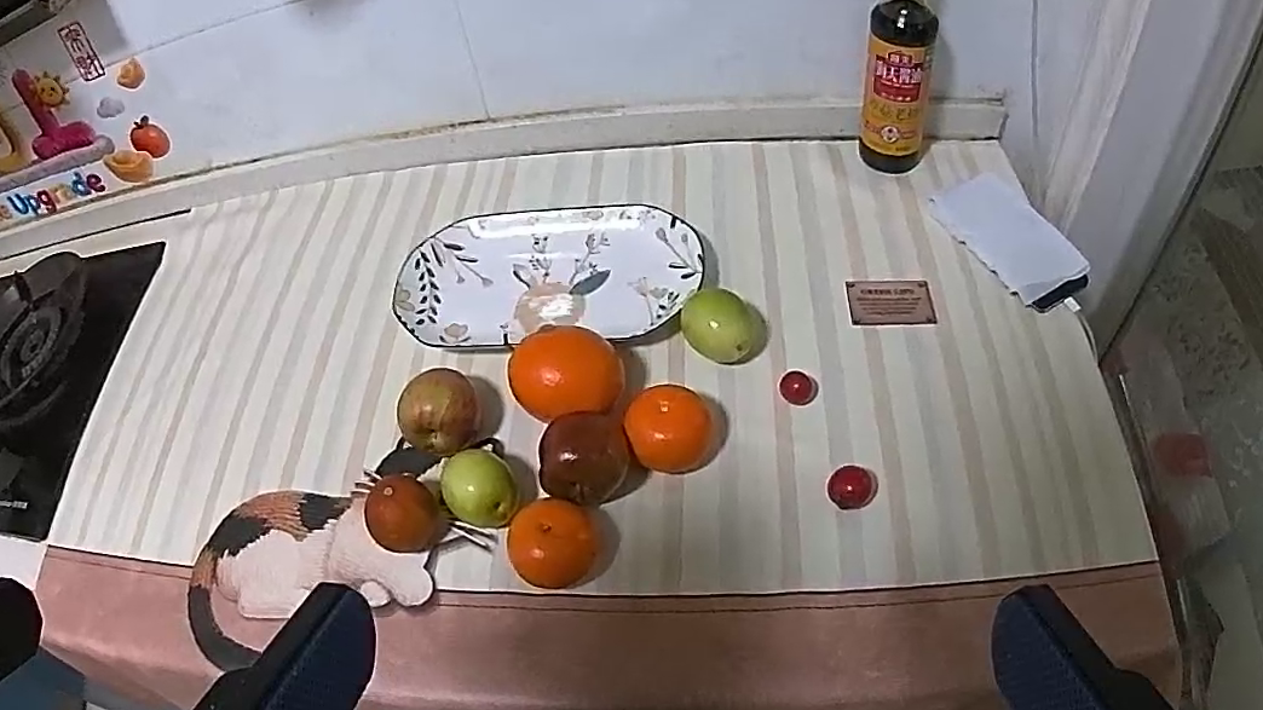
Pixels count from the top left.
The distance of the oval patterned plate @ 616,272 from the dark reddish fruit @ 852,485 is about 28.1 cm.
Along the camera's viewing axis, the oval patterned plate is 65.2 cm out.
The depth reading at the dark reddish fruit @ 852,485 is 51.2 cm.
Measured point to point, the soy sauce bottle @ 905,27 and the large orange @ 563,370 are 41.7 cm apart.
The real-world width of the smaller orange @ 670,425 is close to 6.3 cm.
